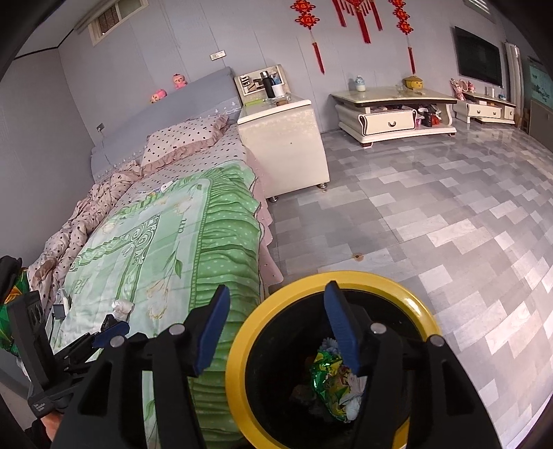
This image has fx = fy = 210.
farther from camera: the spot at pixel 213,71 or the spot at pixel 424,102?
Answer: the spot at pixel 213,71
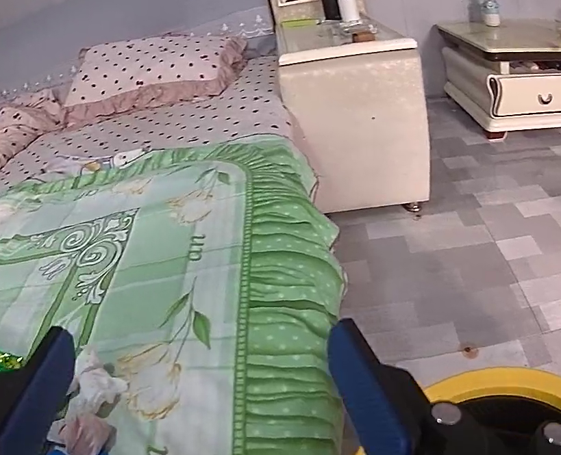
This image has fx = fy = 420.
farther from camera: the spot at pixel 224,76 or the spot at pixel 479,449?
Answer: the spot at pixel 224,76
